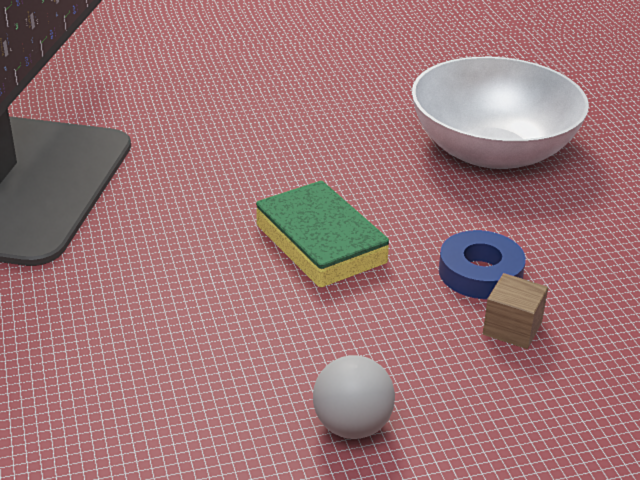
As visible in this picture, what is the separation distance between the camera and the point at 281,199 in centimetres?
94.3

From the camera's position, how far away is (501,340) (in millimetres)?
835

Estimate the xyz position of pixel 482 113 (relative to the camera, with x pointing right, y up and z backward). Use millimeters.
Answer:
(167, 130, -1107)

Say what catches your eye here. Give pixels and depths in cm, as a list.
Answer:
- ball (353, 397): 71.4 cm
- cube (515, 310): 81.3 cm

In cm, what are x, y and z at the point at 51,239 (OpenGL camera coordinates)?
(-22.8, 0.0, -91.4)

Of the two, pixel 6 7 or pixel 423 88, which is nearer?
pixel 6 7

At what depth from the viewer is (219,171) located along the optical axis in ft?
3.364

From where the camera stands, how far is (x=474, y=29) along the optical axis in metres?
1.294

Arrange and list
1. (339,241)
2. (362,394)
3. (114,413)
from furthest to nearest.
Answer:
(339,241), (114,413), (362,394)

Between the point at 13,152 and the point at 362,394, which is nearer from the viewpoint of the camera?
the point at 362,394

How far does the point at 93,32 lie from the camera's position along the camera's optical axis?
1.265 meters

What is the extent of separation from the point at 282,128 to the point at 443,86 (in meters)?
0.169

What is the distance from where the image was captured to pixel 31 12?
3.207 ft

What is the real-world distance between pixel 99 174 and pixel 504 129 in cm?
40.6

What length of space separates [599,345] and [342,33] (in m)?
0.582

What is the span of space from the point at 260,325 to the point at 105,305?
126mm

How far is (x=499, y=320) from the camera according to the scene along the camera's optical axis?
82.5 cm

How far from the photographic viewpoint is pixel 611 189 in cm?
101.4
